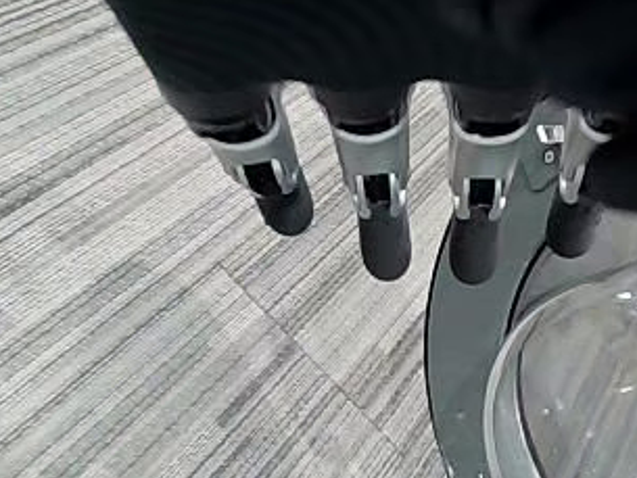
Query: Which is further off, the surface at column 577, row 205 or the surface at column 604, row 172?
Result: The surface at column 577, row 205.
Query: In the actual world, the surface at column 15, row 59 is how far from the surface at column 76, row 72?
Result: Approx. 4.7 cm.
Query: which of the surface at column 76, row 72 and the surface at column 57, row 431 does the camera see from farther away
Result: The surface at column 76, row 72.
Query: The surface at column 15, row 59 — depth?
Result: Approx. 66.4 cm.
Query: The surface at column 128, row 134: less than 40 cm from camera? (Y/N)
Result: N.
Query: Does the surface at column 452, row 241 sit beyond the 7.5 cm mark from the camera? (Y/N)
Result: Y.
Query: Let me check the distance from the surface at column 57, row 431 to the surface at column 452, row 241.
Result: Approx. 46.2 cm.
